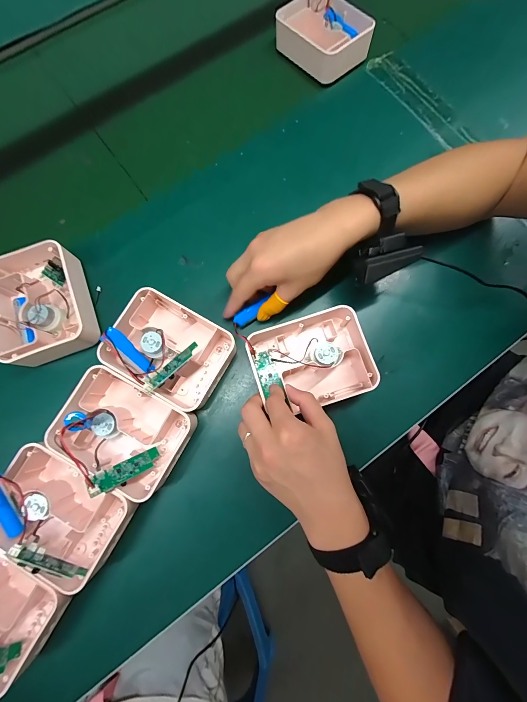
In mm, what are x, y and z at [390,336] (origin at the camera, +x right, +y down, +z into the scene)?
(162, -18, 366)

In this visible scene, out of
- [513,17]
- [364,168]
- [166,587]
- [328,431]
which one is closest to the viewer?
[328,431]

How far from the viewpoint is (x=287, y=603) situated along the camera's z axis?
0.903m

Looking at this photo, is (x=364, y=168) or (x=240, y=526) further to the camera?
(x=364, y=168)

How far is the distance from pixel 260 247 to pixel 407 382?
235 mm

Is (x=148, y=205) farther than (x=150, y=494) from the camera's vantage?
Yes

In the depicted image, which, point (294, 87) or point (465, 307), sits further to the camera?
point (294, 87)

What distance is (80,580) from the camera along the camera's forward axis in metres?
0.279

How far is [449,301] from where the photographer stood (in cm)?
36.8

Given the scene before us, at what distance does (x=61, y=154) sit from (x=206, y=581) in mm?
623

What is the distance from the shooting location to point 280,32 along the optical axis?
0.438 meters

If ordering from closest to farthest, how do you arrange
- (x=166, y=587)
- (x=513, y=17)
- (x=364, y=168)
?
(x=166, y=587) < (x=364, y=168) < (x=513, y=17)

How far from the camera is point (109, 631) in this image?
0.977 ft

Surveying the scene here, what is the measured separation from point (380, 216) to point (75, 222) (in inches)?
15.80

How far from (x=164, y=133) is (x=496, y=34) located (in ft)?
2.046

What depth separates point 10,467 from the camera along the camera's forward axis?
281mm

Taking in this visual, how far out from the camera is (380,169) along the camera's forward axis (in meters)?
0.409

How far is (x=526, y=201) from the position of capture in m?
0.307

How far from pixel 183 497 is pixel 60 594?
0.132 metres

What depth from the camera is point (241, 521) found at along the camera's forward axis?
32.6 cm

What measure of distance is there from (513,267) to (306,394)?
12.83 inches

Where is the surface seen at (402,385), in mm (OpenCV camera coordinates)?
(168, 42, 347)

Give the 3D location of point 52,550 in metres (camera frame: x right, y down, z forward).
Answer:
(-0.222, 0.210, 0.302)
